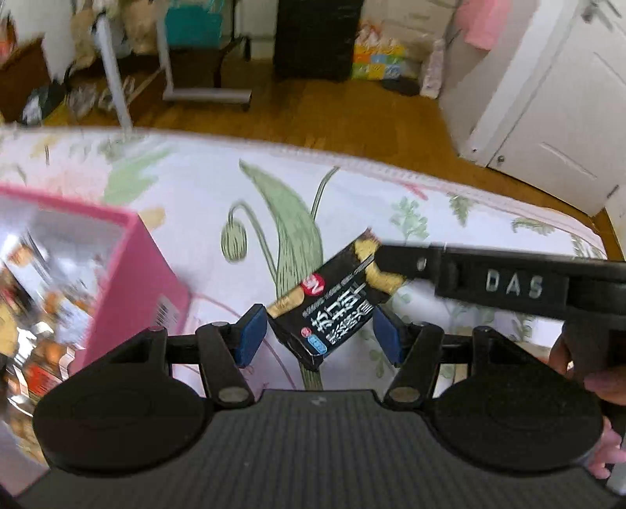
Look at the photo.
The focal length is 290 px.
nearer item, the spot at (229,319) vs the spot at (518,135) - the spot at (229,319)
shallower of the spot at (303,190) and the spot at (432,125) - the spot at (303,190)
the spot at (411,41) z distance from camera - 1206 mm
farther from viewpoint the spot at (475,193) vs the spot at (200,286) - the spot at (475,193)
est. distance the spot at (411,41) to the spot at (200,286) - 1577 mm
